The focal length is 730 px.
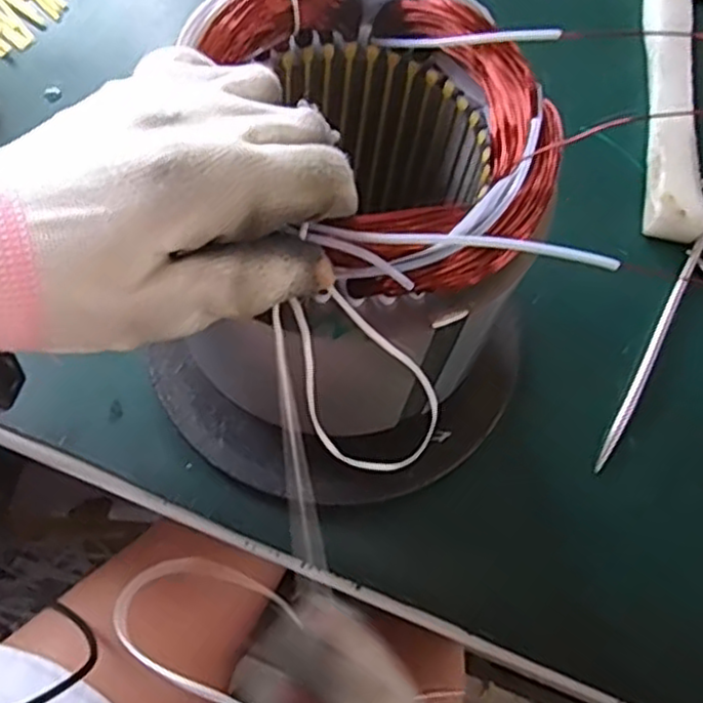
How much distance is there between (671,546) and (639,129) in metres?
0.262

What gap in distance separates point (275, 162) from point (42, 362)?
0.227 metres

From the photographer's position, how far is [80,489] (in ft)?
3.372

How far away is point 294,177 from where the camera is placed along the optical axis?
0.200m

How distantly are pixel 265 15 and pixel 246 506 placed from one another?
222 millimetres

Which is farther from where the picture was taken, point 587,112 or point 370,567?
point 587,112

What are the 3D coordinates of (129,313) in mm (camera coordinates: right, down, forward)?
(-61, -11, 199)

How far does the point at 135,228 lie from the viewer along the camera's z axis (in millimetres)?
190

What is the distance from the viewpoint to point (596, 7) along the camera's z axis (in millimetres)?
539

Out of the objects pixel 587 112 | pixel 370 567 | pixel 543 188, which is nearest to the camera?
pixel 543 188

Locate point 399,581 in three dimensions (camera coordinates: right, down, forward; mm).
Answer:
(23, 111, 356)

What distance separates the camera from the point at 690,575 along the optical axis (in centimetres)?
36.4

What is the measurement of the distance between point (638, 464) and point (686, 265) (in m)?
0.128

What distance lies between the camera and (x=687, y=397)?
0.392m

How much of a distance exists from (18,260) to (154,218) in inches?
1.42

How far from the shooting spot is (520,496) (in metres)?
0.373

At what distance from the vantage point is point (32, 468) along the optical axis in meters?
1.030

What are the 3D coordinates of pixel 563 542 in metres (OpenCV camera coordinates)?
(0.106, 0.096, 0.369)

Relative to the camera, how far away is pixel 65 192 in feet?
0.616

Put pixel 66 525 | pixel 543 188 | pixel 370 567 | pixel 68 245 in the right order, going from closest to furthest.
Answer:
pixel 68 245 → pixel 543 188 → pixel 370 567 → pixel 66 525

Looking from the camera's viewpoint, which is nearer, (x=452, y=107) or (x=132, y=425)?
(x=452, y=107)

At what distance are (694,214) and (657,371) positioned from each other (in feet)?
0.335

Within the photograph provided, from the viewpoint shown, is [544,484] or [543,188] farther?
[544,484]
